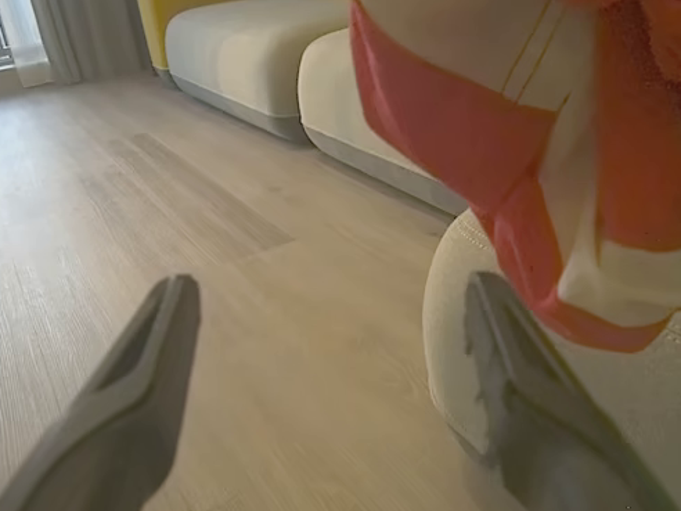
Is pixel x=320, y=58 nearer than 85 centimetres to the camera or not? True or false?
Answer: false
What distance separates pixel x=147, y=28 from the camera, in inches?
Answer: Depth: 115.1 inches.
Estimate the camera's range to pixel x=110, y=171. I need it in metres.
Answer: That's 2.033 metres.
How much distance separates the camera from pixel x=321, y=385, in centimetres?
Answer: Estimated at 100.6 centimetres.
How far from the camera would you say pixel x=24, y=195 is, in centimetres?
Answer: Pixel x=24, y=195 sits about 193.6 centimetres away.
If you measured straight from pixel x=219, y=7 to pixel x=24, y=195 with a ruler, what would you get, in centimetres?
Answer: Best guess: 108.1 centimetres.
